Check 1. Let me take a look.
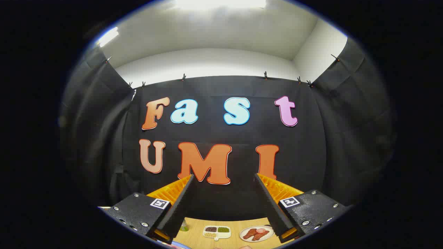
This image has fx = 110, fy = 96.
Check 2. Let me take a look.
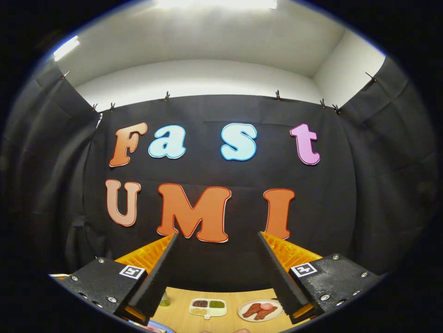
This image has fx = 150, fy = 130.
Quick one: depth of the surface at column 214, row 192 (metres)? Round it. I'd say 0.69 metres.
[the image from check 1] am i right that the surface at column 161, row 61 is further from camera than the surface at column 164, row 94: Yes.
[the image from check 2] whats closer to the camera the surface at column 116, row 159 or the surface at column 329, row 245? Looks like the surface at column 329, row 245.
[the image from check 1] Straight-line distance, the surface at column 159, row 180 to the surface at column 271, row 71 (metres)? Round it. Best guess: 2.65 metres.
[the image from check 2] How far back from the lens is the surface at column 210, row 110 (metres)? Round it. Around 0.95 metres.
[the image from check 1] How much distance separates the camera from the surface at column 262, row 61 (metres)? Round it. Its depth is about 2.04 metres.
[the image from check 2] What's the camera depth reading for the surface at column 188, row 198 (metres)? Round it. Roughly 0.70 metres.
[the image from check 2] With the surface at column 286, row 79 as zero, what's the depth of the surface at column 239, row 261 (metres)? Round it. Estimated -1.33 metres.
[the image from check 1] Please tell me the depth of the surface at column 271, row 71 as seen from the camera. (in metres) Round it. Around 1.96 metres.
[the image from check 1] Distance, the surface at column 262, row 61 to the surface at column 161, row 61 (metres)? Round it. 2.26 metres or so.
